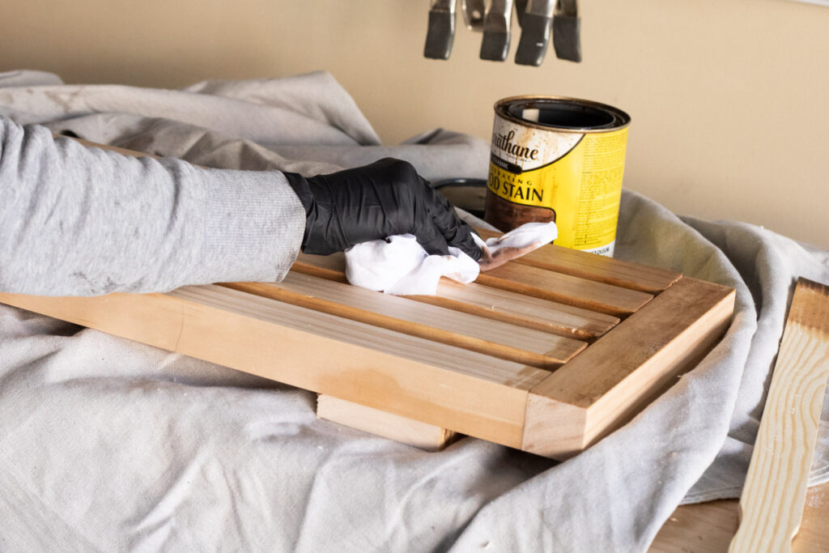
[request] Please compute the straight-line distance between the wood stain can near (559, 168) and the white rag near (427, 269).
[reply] 15 centimetres.
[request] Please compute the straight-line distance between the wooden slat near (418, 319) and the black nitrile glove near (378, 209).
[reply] 9 centimetres.
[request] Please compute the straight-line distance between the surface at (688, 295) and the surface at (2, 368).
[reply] 51 centimetres.
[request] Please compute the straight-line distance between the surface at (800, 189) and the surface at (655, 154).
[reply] 16 centimetres.
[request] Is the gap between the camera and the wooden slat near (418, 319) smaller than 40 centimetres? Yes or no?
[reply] No.
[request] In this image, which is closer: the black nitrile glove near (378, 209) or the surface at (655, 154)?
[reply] The black nitrile glove near (378, 209).
